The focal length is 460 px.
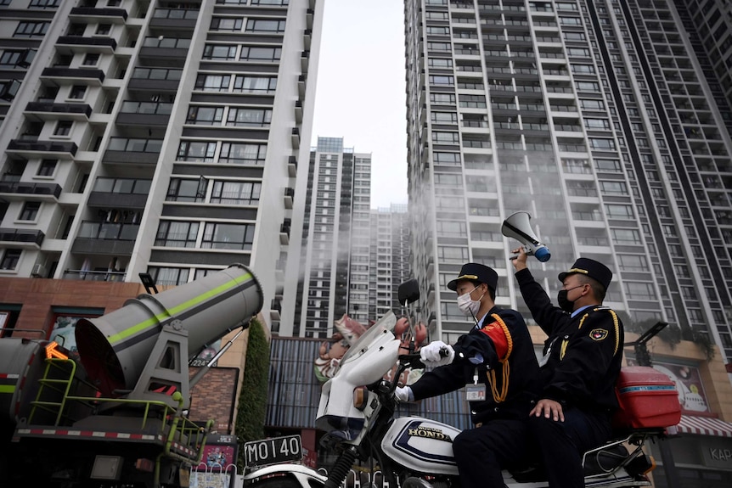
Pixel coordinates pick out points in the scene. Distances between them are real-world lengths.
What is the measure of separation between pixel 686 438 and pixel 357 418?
35.0 m

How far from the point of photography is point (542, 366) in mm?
3865

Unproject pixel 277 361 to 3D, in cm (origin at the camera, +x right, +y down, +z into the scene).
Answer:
(-507, 669, 2598)

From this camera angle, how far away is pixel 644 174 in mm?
46688

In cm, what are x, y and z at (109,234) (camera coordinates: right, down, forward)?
(-1355, -49, 2409)

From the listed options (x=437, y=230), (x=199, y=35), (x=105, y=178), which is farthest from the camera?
(x=437, y=230)

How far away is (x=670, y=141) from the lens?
161ft

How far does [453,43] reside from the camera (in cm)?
4994

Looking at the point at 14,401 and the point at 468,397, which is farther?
the point at 14,401

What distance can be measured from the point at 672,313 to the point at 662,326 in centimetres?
3015

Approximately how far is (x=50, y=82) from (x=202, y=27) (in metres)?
10.1

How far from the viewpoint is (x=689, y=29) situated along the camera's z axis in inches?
2210

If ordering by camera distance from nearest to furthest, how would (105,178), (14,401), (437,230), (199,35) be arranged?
(14,401) < (105,178) < (199,35) < (437,230)

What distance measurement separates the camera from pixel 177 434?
562 cm

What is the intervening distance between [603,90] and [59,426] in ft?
177

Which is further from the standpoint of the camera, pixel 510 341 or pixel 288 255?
pixel 288 255

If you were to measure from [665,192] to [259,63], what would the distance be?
41238mm

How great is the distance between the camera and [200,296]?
24.1 feet

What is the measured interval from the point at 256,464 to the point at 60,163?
27.4 metres

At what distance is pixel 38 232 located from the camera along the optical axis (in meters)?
23.8

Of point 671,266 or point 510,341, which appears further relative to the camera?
point 671,266

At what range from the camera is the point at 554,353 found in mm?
3715

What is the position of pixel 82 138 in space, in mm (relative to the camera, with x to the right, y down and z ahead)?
(-16800, -6247, 27000)
